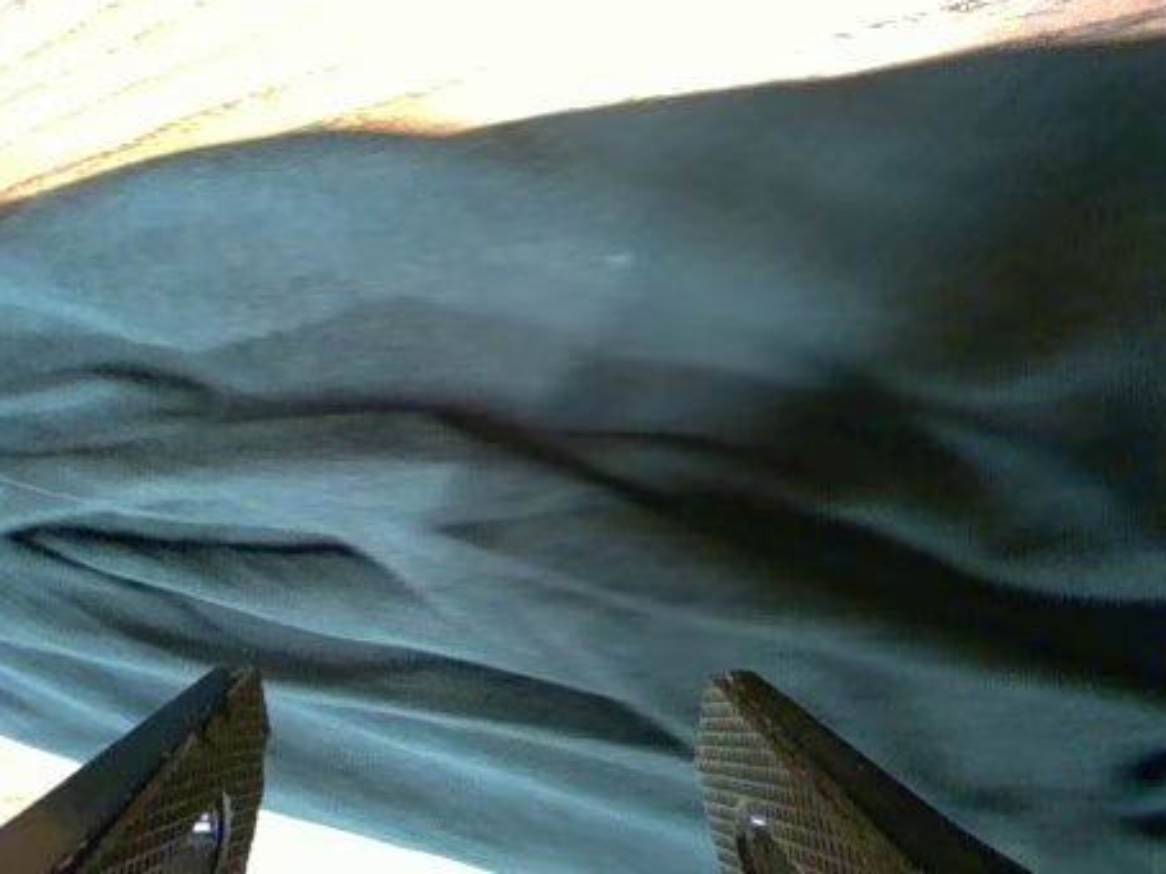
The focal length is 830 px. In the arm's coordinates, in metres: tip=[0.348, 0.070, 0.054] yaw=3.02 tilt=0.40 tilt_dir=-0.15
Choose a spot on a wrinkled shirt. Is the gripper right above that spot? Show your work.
Wrinkled shirt: at (513, 413)
Spot straight below the gripper: (615, 484)
Gap right in the image: about -0.021 m
Gap up in the image: about 0.008 m
Image right, in the arm's axes = (cos(yaw), sin(yaw)) = (cos(3.02), sin(3.02)) = (-0.993, 0.121)
Image up, in the arm's axes = (-sin(yaw), cos(yaw)) = (-0.121, -0.993)
Move = gap right * image right + gap up * image up = -0.021 * (-0.993, 0.121) + 0.008 * (-0.121, -0.993) = (0.020, -0.010) m
Target = tip + move = (0.348, 0.070) + (0.020, -0.010) = (0.368, 0.060) m
Distance to move = sqrt(0.020^2 + (-0.010)^2) = 0.022 m
Lined up (within 0.02 m)? 0.022 >= 0.02, so no
